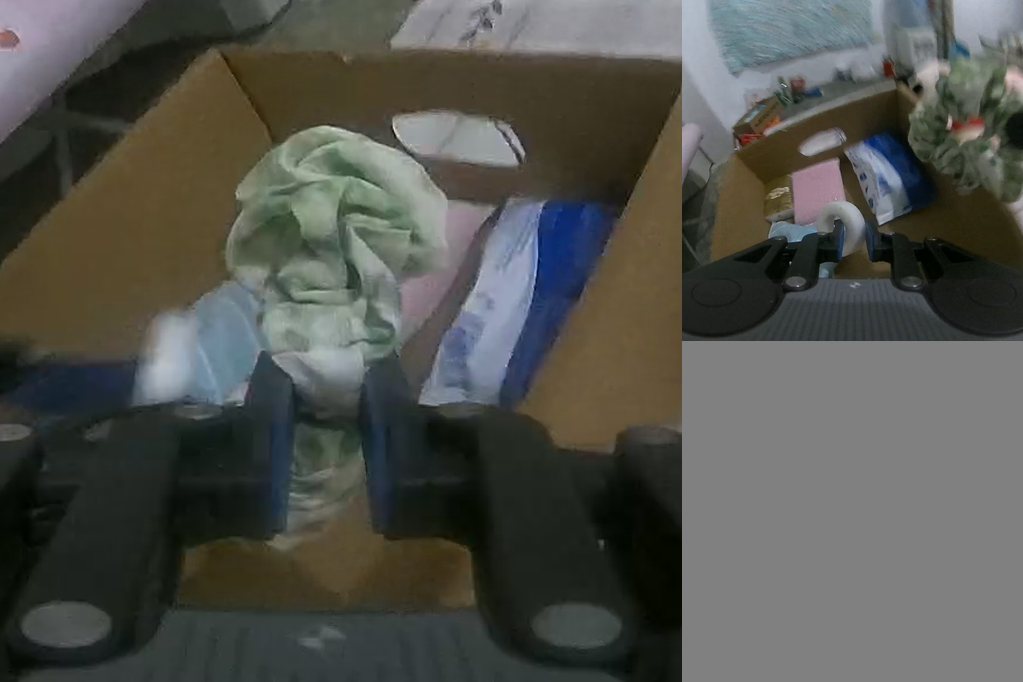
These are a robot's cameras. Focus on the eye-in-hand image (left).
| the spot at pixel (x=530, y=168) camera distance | 416mm |
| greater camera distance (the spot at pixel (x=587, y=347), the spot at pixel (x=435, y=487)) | the spot at pixel (x=587, y=347) |
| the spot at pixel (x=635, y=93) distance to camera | 346mm |
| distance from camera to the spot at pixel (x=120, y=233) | 432mm |
